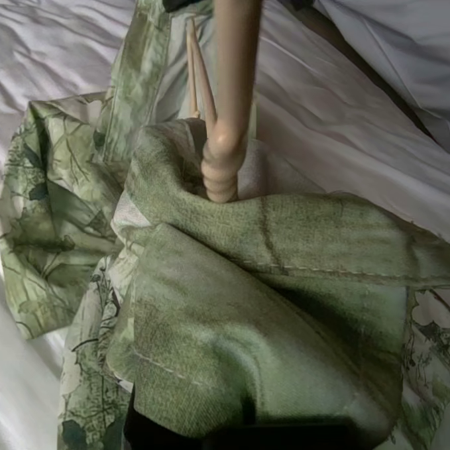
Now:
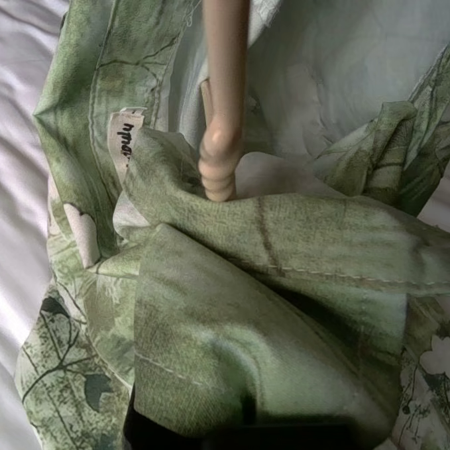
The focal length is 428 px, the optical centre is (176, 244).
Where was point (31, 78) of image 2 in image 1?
[92, 79]
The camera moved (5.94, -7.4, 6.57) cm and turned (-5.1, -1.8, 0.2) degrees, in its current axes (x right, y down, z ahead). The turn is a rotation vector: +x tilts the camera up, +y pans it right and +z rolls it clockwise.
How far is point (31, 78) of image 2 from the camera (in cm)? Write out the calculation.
In image 1: (92, 79)
Lens distortion: small
With the camera's turn undone = (92, 79) rotated by (5.1, 1.8, -0.2) degrees = (102, 35)
Shift in x = 102 - 31 = 71 px
Pixels from centre = 102 - 176 = -74 px
Depth = (focal length * move right - pixels from centre * move ahead) / shift = (428 * 5.94 - (-74) * 6.57) / 71 = (2542.32 - (-486.18)) / 71 = 3028.5 / 71 = 42.7 cm
